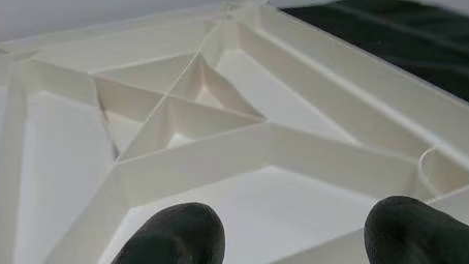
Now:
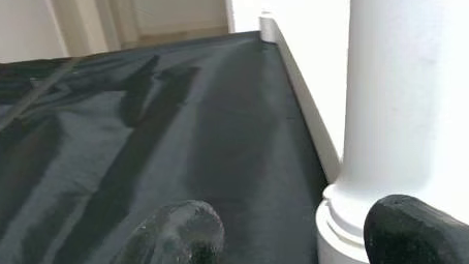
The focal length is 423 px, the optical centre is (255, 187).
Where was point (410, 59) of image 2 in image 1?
out of view
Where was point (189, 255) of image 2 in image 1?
on the gripper
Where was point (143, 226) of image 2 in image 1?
on the gripper
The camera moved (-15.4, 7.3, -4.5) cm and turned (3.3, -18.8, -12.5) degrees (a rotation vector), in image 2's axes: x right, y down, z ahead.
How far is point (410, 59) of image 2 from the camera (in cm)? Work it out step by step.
Same point in image 1: out of view, so can't triangulate
Depth ≈ 13.3 cm
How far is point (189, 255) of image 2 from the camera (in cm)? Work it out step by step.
Same point in image 1: it moves with the camera, so can't triangulate
Depth ≈ 7.7 cm
